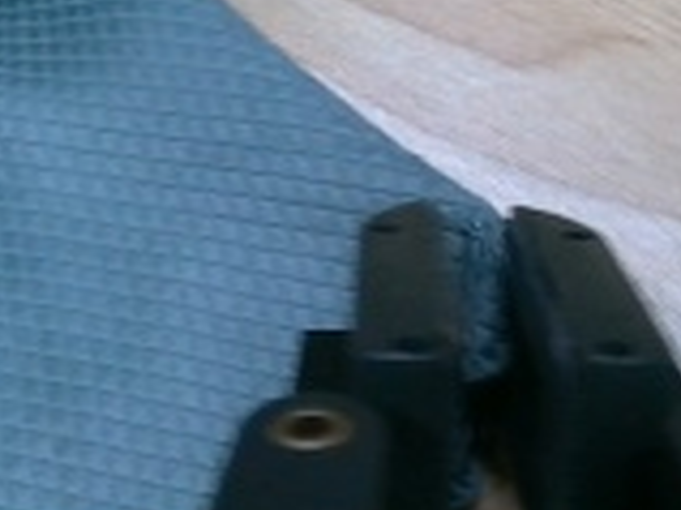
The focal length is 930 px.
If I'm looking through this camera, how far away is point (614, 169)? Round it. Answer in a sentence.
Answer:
It's 12cm away.
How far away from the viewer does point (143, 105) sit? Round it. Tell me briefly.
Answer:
Somewhere near 12cm.
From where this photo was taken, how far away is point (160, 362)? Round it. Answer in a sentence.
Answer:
I'd say 10cm.
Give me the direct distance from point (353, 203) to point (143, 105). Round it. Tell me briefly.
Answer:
Roughly 3cm in a straight line.
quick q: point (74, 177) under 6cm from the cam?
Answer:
No.
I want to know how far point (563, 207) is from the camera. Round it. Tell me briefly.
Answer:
12cm.
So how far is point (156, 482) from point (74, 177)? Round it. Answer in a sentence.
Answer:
The distance is about 4cm.
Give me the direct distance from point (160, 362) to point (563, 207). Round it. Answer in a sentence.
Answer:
They're about 5cm apart.
